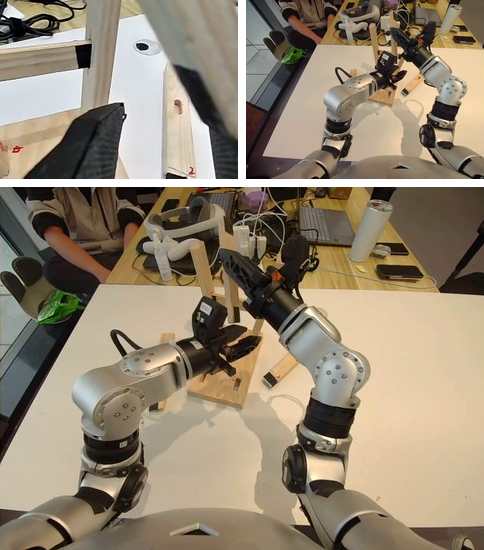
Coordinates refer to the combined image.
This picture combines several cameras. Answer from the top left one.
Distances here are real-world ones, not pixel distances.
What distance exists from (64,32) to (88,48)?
1.008ft

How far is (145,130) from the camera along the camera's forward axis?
1.036 feet

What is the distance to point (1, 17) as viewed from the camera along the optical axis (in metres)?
0.489

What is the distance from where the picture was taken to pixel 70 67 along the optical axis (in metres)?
0.223

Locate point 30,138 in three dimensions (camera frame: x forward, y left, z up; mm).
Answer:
(278, 95, -55)

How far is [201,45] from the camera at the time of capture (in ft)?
0.192

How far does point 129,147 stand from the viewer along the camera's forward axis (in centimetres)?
29.4

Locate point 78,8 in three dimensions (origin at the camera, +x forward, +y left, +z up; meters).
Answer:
(0.606, 0.093, 0.195)

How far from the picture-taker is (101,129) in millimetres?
78

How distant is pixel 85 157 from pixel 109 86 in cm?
16.7

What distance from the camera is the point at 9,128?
288 mm

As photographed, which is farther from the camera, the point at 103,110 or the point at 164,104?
the point at 164,104

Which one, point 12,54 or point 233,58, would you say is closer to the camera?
point 233,58

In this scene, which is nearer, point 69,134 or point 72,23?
point 69,134

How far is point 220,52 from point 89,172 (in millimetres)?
50

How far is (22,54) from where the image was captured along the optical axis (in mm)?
205

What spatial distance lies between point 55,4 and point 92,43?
1.486 feet
